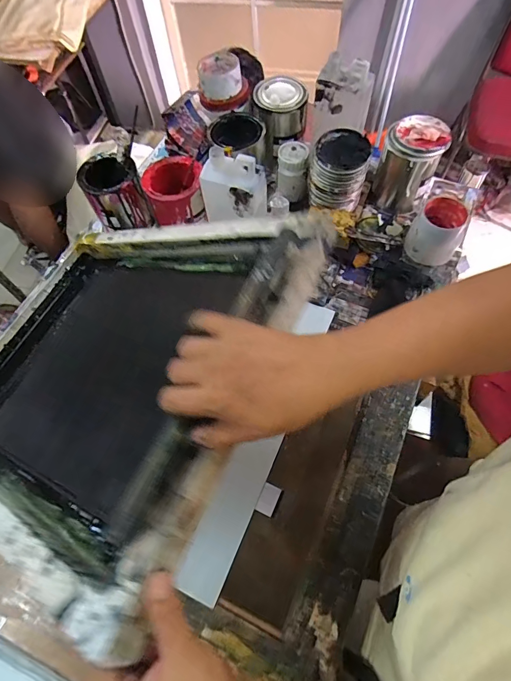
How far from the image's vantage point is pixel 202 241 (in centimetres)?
54.0

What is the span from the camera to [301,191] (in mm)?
782

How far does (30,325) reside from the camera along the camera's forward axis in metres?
0.699

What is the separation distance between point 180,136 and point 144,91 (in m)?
1.760

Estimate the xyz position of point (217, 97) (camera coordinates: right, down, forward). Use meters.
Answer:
(-0.076, -0.477, 0.745)

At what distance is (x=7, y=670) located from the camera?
0.492m

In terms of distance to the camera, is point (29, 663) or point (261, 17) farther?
point (261, 17)

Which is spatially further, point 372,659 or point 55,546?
point 372,659

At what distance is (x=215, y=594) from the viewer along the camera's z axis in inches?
20.93

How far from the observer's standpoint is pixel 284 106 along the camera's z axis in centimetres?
73.0

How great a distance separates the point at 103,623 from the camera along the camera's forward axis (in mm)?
281

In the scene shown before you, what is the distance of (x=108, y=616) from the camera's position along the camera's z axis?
0.282 metres

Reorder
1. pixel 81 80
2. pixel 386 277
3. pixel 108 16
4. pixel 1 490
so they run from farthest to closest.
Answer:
pixel 81 80
pixel 108 16
pixel 386 277
pixel 1 490

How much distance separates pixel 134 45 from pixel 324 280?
1.947 meters

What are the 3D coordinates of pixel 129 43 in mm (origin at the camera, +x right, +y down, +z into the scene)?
(-629, -1480, 1885)

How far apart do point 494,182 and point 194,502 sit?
2376 millimetres

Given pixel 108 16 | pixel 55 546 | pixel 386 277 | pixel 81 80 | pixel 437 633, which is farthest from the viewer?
pixel 81 80

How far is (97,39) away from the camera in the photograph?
1.823m

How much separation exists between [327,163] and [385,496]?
1.877 feet

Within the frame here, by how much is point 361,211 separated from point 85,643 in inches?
32.00

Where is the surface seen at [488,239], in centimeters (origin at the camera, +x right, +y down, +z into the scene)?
(107.1, -46.4, 173.9)

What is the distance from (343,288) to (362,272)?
0.053 m

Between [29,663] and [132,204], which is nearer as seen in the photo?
[29,663]
